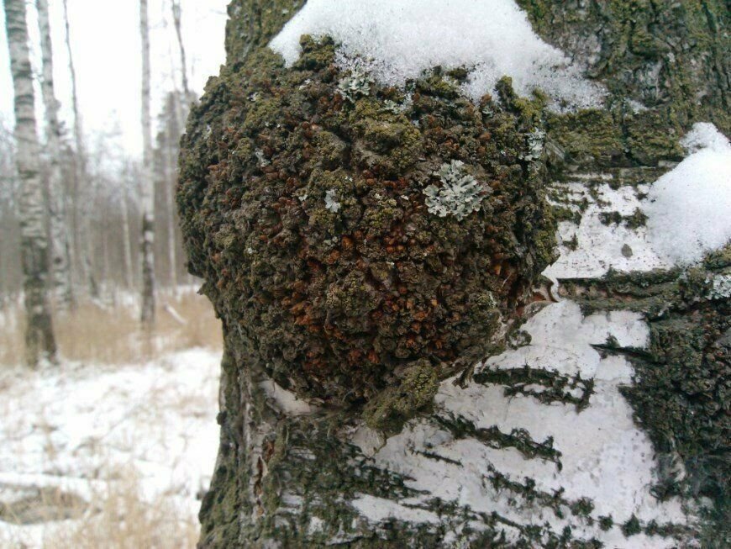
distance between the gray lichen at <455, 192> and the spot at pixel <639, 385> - 17cm
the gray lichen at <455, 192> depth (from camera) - 37cm
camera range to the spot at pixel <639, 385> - 39cm
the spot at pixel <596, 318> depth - 40cm
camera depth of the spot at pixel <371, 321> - 38cm
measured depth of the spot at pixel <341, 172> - 38cm
